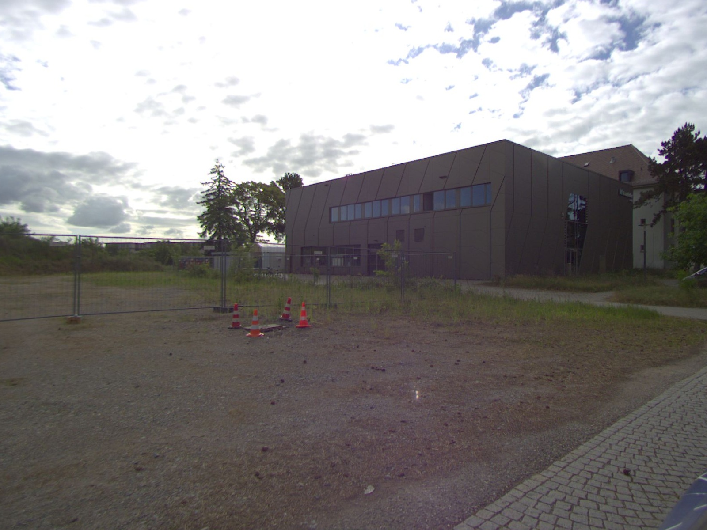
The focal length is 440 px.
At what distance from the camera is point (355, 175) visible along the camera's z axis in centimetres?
4378

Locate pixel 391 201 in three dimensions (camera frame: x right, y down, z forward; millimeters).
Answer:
(3474, -5609, 40252)

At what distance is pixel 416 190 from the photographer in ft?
124

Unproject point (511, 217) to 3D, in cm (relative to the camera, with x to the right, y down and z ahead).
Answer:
(1154, -334, 3177)

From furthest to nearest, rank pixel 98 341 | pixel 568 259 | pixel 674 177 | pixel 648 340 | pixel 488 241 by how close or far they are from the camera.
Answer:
pixel 674 177 → pixel 568 259 → pixel 488 241 → pixel 648 340 → pixel 98 341

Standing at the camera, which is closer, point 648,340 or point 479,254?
point 648,340

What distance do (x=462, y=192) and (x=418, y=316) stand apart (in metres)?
25.3

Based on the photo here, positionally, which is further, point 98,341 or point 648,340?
point 648,340

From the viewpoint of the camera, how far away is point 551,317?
12.0 meters

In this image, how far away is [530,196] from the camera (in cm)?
3339

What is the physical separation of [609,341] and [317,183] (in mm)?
42576

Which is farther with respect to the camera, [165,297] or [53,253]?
[53,253]

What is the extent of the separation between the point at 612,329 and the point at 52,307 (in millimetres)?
15089

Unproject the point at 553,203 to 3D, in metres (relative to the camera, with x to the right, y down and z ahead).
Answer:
(16.52, -4.91, 35.98)

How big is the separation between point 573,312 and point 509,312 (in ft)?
5.71

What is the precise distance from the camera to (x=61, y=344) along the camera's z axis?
7603 mm

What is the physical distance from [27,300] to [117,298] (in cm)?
287

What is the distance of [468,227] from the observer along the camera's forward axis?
33745 mm

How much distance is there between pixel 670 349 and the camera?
7.78 m

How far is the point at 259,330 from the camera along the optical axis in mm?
9168

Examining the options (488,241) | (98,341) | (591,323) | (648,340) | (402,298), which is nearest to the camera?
(98,341)

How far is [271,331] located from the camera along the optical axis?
8.94 meters

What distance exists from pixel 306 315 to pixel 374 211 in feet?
111
